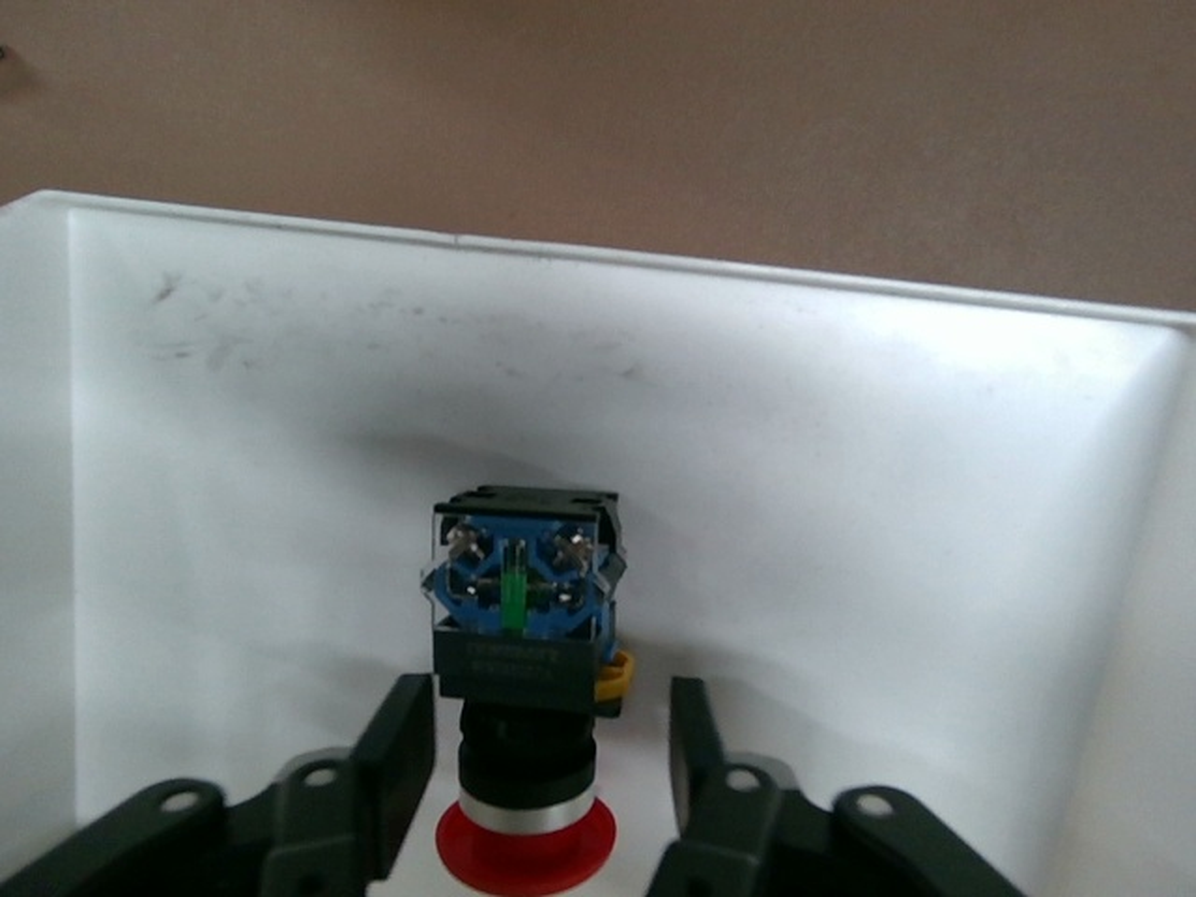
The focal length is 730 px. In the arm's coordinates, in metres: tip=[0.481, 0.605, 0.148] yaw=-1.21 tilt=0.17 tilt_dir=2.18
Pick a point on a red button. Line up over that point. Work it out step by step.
Red button: at (526, 647)
Where the gripper would land: (555, 714)
Offset right in the image ≈ 0.000 m
Offset up in the image ≈ 0.027 m
Image right, in the arm's axes = (cos(yaw), sin(yaw)) = (cos(-1.21), sin(-1.21)) = (0.353, -0.936)
Image up, in the arm's axes = (-sin(yaw), cos(yaw)) = (0.936, 0.353)
Move = offset right × image right + offset up × image up = 0.000 × (0.353, -0.936) + 0.027 × (0.936, 0.353) = (0.025, 0.010) m
New position = tip + move = (0.481, 0.605) + (0.025, 0.010) = (0.506, 0.615) m
Length of the move = √(0.025² + 0.010²) = 0.027 m
Lined up before moving (within 0.02 m)? 0.027 ≥ 0.02, so no
